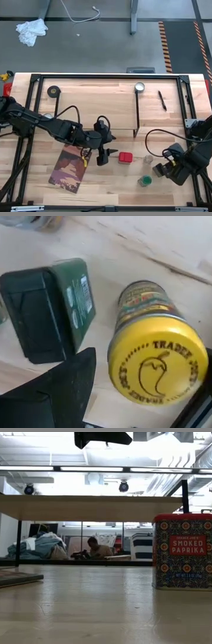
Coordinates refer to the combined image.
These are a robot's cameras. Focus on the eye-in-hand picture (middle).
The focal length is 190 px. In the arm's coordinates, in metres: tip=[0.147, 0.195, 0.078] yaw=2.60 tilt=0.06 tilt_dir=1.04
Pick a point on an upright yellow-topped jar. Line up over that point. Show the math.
Upright yellow-topped jar: pixel (158, 360)
Going straight down, the gripper lands at: (149, 355)
Gap right in the image ≈ 0.002 m
Gap up in the image ≈ 0.010 m, after correcting for the viewing angle (in raw pixels, the point is below the landing spot)
Image right, in the arm's axes = (cos(yaw), sin(yaw)) = (cos(2.60), sin(2.60)) = (-0.857, 0.516)
Image up, in the arm's axes = (-sin(yaw), cos(yaw)) = (-0.516, -0.857)
Move = gap right * image right + gap up * image up = 0.002 * (-0.857, 0.516) + 0.010 * (-0.516, -0.857) = (-0.007, -0.008) m
Target = tip + move = (0.147, 0.195) + (-0.007, -0.008) = (0.140, 0.187) m
Length of the move = sqrt((-0.007)^2 + (-0.008)^2) = 0.011 m
Already lined up (within 0.02 m)? 0.011 < 0.02, so yes
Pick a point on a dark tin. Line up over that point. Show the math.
Dark tin: pixel (47, 310)
Going straight down, the gripper lands at: (149, 355)
Gap right in the image ≈ -0.057 m
Gap up in the image ≈ 0.024 m
Image right, in the arm's axes = (cos(yaw), sin(yaw)) = (cos(2.60), sin(2.60)) = (-0.857, 0.516)
Image up, in the arm's axes = (-sin(yaw), cos(yaw)) = (-0.516, -0.857)
Move = gap right * image right + gap up * image up = -0.057 * (-0.857, 0.516) + 0.024 * (-0.516, -0.857) = (0.036, -0.050) m
Target = tip + move = (0.147, 0.195) + (0.036, -0.050) = (0.183, 0.145) m
Length of the move = sqrt(0.036^2 + (-0.050)^2) = 0.062 m
Already lined up (within 0.02 m)? 0.062 >= 0.02, so no
